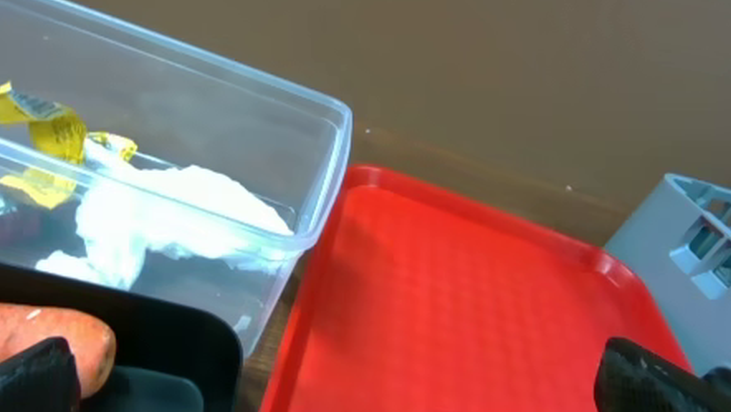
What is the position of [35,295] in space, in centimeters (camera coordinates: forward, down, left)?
(24.8, 4.2, 15.6)

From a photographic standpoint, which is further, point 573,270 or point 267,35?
point 267,35

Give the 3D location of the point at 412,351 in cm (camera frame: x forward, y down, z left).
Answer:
(35.1, 9.3, -3.0)

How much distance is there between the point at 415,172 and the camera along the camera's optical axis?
56.9 cm

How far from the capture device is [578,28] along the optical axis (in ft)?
1.87

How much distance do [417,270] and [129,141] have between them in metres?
0.24

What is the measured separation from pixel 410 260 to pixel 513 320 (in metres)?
0.09

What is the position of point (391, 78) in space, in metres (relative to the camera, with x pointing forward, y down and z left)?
(0.590, -0.141, -0.028)

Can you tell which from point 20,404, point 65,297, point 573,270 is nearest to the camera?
point 20,404

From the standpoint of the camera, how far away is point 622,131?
639 millimetres

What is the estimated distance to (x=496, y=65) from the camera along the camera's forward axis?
1.925 ft

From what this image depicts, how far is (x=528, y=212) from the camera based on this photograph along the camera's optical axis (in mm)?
586

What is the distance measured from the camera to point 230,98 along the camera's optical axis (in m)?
0.39

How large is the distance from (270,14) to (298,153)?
0.22 metres

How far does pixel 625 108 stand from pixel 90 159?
1.844ft

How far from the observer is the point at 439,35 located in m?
0.57

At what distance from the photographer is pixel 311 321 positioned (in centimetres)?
34.0

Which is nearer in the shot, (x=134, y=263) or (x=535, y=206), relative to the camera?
(x=134, y=263)

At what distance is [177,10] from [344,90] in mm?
195

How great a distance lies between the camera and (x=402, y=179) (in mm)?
512

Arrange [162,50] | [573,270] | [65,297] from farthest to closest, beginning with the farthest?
[573,270] → [162,50] → [65,297]

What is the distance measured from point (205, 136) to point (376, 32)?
24.1 centimetres

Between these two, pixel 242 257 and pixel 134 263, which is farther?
pixel 134 263
